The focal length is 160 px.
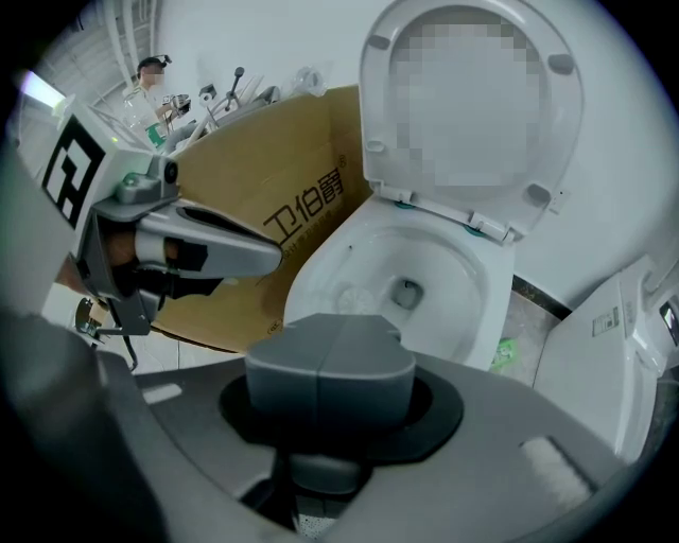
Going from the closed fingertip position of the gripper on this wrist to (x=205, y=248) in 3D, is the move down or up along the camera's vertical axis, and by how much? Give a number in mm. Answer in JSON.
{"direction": "up", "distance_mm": 65}

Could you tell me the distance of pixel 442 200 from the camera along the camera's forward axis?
0.915 ft

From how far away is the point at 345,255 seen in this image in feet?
1.196

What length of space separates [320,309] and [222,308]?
22.9 centimetres

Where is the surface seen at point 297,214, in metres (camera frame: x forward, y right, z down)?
(0.366, -0.110, -0.127)

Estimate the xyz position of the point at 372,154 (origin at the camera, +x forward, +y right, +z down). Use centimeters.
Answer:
(28.8, 6.1, -23.4)

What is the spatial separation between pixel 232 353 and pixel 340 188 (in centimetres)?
57.9

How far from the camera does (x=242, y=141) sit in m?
0.196

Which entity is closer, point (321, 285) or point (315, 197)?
point (321, 285)

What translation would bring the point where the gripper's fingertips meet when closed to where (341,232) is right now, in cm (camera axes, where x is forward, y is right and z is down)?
(23.7, 0.2, -12.9)

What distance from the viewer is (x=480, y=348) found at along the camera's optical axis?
6.72 inches

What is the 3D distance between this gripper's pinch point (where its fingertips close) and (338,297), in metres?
0.260

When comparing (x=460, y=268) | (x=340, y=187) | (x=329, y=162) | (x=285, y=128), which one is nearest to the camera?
(x=285, y=128)

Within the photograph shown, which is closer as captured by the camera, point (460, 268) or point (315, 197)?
point (460, 268)

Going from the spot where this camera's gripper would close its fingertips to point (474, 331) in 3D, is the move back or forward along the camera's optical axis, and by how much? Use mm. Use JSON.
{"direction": "forward", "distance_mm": 90}

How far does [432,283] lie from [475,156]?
300mm

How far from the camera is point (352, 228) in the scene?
34.8cm

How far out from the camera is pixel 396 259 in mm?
418

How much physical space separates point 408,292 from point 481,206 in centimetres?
34.8

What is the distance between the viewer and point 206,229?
0.276 feet

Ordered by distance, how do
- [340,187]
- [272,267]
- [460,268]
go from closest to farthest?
[272,267], [460,268], [340,187]

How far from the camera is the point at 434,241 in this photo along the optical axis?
334 millimetres

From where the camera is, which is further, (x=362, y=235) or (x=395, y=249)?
(x=395, y=249)

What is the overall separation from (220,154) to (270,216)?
0.507 ft

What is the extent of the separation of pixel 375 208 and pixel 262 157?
10.38 inches

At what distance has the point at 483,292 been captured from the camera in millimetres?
229

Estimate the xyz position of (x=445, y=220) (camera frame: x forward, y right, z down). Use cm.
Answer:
(30.2, 21.8, -10.1)
